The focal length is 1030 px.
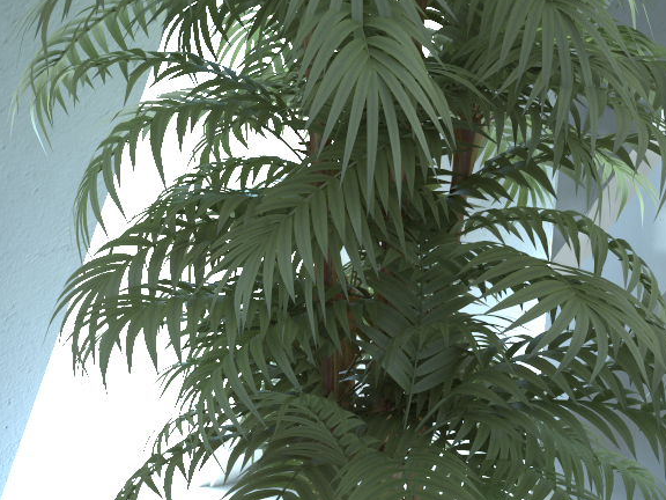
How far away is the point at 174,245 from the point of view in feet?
3.65

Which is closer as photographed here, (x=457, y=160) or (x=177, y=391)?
(x=457, y=160)

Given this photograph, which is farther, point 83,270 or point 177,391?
point 177,391

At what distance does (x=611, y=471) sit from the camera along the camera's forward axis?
3.98 feet

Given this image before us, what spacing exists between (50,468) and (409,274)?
2387 millimetres

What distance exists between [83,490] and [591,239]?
2.41 metres

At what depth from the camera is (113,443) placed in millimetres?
3530

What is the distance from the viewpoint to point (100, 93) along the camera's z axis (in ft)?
6.75

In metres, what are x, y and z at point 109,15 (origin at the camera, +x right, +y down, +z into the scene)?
(-0.30, -0.31, 1.33)

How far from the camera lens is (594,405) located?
1.14 meters

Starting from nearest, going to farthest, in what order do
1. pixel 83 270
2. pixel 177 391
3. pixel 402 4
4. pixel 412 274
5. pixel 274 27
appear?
1. pixel 402 4
2. pixel 83 270
3. pixel 412 274
4. pixel 274 27
5. pixel 177 391

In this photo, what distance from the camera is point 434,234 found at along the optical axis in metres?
1.27

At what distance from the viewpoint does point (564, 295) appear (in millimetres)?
914

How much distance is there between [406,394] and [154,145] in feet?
1.34

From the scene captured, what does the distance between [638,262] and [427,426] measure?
1.00ft

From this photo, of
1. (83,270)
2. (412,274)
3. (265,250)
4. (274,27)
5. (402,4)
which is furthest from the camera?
(274,27)

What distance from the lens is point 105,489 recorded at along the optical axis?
323 centimetres

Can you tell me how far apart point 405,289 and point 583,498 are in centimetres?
30

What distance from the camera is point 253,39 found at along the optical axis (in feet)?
5.30

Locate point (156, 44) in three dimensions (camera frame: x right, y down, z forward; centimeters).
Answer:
(-35, -41, 203)

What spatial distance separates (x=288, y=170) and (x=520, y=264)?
0.40m

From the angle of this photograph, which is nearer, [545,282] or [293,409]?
[545,282]

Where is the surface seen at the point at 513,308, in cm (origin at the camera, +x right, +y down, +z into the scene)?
(48, 15, 278)
